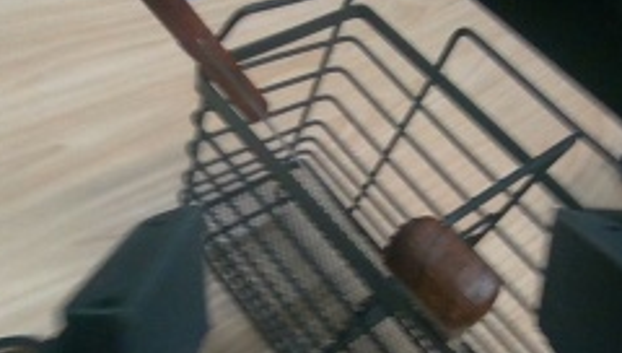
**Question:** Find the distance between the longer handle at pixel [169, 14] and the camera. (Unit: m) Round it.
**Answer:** That's 0.16 m.

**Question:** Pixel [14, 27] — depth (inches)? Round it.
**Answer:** Somewhere near 14 in.

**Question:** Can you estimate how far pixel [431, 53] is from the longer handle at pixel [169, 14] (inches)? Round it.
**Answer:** I'd say 13 in.

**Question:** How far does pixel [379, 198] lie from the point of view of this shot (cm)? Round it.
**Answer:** I'd say 34 cm.

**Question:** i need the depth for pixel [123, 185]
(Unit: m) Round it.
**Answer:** Looks like 0.30 m.

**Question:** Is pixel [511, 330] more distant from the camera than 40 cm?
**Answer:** nope

